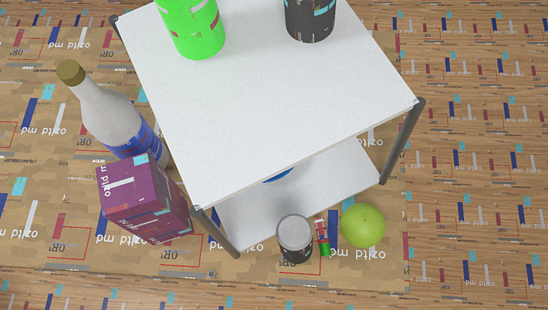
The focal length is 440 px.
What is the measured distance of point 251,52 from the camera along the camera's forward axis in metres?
0.553

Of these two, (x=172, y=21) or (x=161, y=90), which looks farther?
(x=161, y=90)

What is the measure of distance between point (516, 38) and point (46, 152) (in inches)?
70.19

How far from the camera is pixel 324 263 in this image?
2.382 feet

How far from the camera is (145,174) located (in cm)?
58.9

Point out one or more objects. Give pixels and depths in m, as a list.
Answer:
- box [143,199]: 0.576 m
- can [295,237]: 0.612 m
- bottle [112,116]: 0.623 m
- battery [322,237]: 0.725 m

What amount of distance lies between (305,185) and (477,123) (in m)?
1.161

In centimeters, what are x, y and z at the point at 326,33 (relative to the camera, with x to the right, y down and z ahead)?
(6.5, -15.0, 53.8)

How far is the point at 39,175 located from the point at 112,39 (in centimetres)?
32.3

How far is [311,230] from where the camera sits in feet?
2.019

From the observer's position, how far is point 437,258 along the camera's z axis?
148.8 centimetres

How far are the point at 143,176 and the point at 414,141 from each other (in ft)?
4.206

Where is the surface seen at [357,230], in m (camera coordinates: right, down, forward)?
(0.129, 0.117, 0.680)

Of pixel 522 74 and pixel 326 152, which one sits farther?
pixel 522 74

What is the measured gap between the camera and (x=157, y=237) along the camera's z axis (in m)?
0.726

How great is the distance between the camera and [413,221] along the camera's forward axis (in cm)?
154.2

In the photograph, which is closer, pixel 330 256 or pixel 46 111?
pixel 330 256

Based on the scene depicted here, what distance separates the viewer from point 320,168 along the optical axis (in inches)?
30.69
